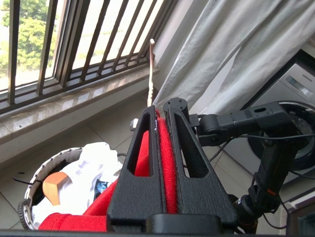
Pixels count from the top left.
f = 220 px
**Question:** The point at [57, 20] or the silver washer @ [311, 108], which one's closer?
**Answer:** The point at [57, 20].

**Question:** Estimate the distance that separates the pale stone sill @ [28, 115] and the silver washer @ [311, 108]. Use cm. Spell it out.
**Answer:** One hundred fifty-six centimetres.

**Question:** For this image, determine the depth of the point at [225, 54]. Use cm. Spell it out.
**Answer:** Ninety-one centimetres.

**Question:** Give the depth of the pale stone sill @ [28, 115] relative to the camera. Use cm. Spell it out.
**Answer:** Eighty-nine centimetres.

